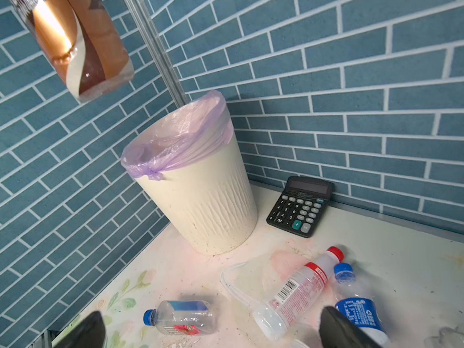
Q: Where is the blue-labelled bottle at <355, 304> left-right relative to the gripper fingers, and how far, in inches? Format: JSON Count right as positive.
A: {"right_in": 8.7}
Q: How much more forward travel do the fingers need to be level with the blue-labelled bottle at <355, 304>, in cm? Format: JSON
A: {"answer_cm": 15.9}
